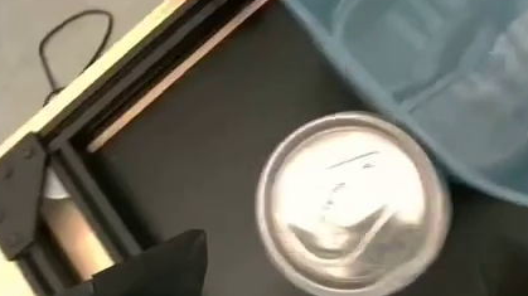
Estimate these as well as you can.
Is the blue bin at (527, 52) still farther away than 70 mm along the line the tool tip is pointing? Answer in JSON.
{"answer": true}

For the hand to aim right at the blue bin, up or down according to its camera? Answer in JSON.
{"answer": "up"}

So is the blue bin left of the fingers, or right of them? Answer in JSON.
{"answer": "right"}

